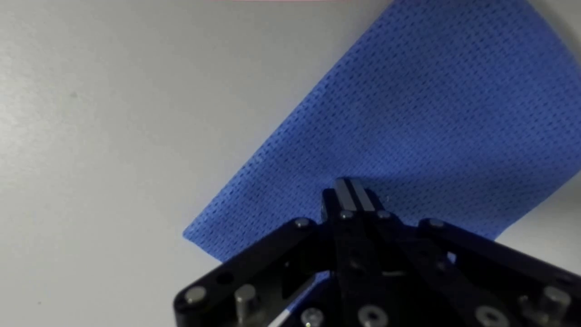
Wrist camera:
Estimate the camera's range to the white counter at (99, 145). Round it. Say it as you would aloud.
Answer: Seventeen centimetres
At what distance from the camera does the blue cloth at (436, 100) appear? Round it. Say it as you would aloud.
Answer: Sixteen centimetres
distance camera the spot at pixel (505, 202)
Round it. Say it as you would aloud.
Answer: Eighteen centimetres
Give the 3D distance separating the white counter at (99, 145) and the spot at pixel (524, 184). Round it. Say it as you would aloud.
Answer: Twenty-two centimetres
